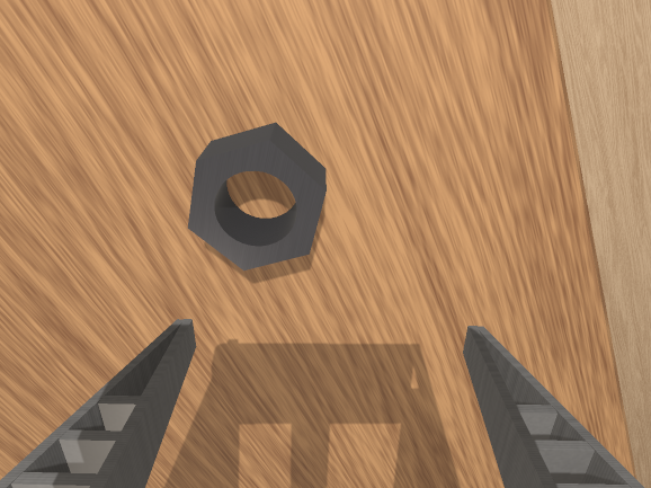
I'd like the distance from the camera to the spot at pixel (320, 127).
151mm.
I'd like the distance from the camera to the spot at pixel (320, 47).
139mm.
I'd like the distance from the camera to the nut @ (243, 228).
156mm.
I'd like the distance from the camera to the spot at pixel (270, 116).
149mm.
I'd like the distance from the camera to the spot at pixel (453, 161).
156mm.
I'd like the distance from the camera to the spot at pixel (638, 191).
1047mm.
